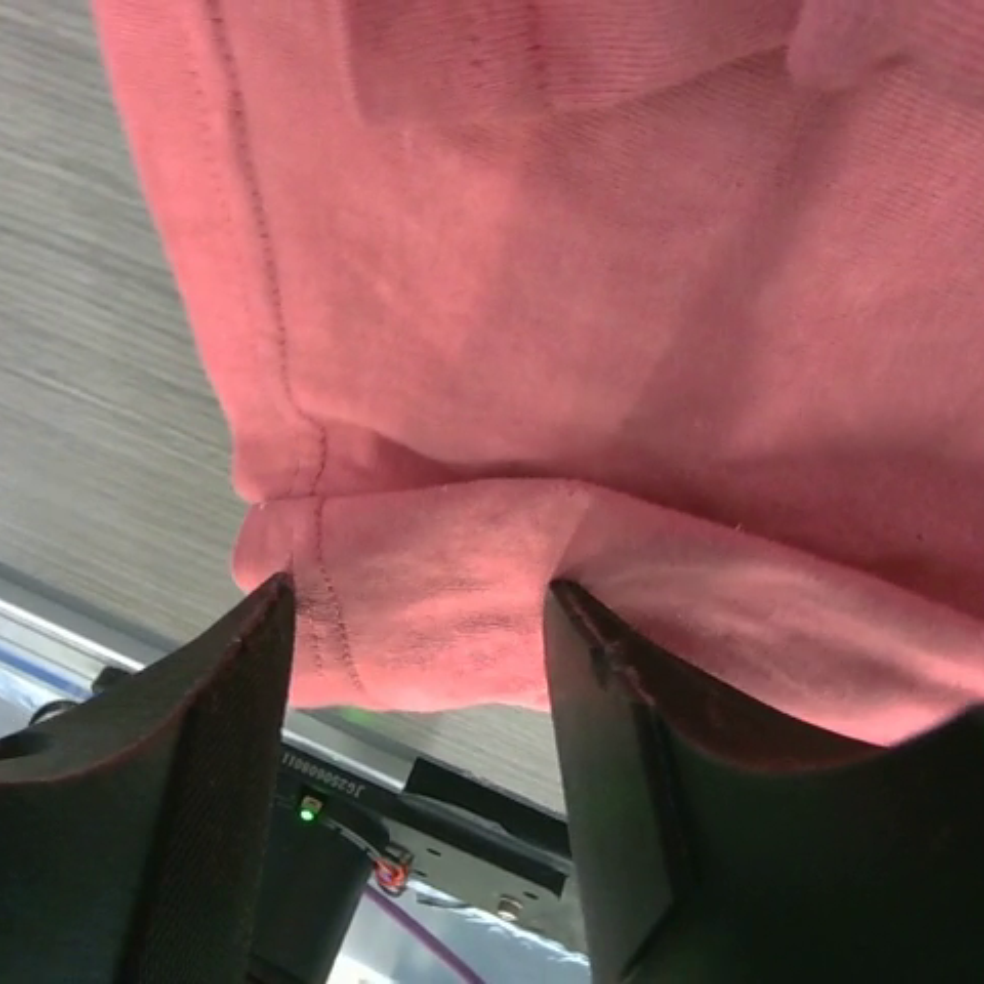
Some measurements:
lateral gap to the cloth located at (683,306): 1.3 in to the right
